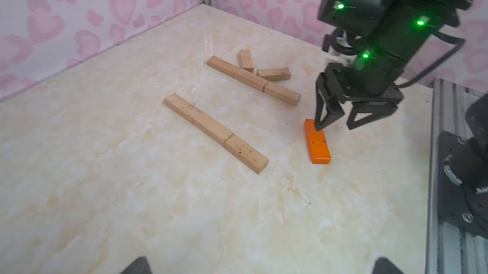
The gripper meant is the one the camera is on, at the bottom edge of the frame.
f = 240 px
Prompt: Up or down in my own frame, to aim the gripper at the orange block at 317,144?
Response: In the gripper's own frame, pointing straight at the orange block at 317,144 requires the gripper to move down.

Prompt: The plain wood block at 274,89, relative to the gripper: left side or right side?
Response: Should be right.

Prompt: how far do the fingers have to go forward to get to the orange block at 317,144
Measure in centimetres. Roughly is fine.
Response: 30 cm.

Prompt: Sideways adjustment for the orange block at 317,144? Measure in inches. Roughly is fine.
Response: My estimate is 4 in to the right.

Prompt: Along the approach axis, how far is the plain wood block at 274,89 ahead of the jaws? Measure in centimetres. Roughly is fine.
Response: The plain wood block at 274,89: 43 cm.

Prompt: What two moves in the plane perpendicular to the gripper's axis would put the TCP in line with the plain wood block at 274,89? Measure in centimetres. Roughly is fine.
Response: Move the gripper 3 cm to the right and 7 cm down.

